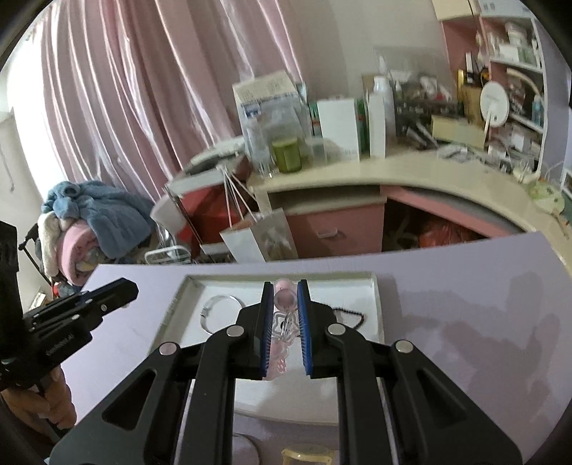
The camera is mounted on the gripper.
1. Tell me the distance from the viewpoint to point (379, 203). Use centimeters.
about 61.8 centimeters
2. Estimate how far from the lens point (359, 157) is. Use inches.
about 23.8 inches
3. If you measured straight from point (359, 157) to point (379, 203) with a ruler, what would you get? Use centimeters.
about 15.1 centimeters
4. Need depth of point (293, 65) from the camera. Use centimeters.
about 64.8 centimeters
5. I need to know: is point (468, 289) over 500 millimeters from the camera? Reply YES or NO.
NO
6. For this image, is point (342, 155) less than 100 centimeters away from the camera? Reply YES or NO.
YES
